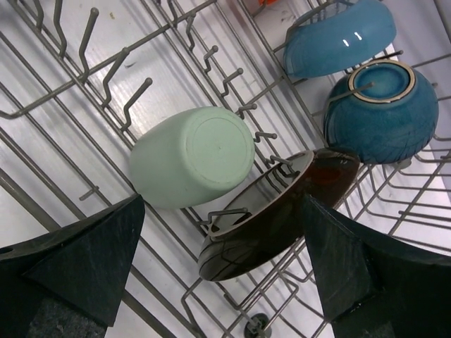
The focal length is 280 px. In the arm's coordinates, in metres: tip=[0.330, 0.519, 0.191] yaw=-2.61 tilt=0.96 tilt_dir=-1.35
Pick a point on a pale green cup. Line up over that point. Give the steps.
Pale green cup: pixel (192, 158)
Going straight down, the gripper lands at: (205, 197)
Error right in the picture ≈ -0.011 m
Error up in the picture ≈ 0.024 m
Picture right, in the arm's axes = (cos(yaw), sin(yaw)) = (cos(-2.61), sin(-2.61)) = (-0.862, -0.507)
Picture up, in the arm's axes = (-sin(yaw), cos(yaw)) = (0.507, -0.862)
Move = error right · picture right + error up · picture up = -0.011 · (-0.862, -0.507) + 0.024 · (0.507, -0.862) = (0.022, -0.015) m
New position = tip + move = (0.330, 0.519) + (0.022, -0.015) = (0.352, 0.504) m
Distance to move = √(0.022² + (-0.015)²) = 0.027 m
Lined up before moving (within 0.02 m)? 0.027 ≥ 0.02, so no
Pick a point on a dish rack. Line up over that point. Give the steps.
Dish rack: pixel (94, 73)
Going straight down, the gripper lands at: (205, 197)
Error right in the picture ≈ -0.073 m
Error up in the picture ≈ 0.114 m
Picture right, in the arm's axes = (cos(yaw), sin(yaw)) = (cos(-2.61), sin(-2.61)) = (-0.862, -0.507)
Picture up, in the arm's axes = (-sin(yaw), cos(yaw)) = (0.507, -0.862)
Move = error right · picture right + error up · picture up = -0.073 · (-0.862, -0.507) + 0.114 · (0.507, -0.862) = (0.121, -0.061) m
New position = tip + move = (0.330, 0.519) + (0.121, -0.061) = (0.451, 0.458) m
Distance to move = √(0.121² + (-0.061)²) = 0.136 m
Lined up before moving (within 0.02 m)? 0.136 ≥ 0.02, so no
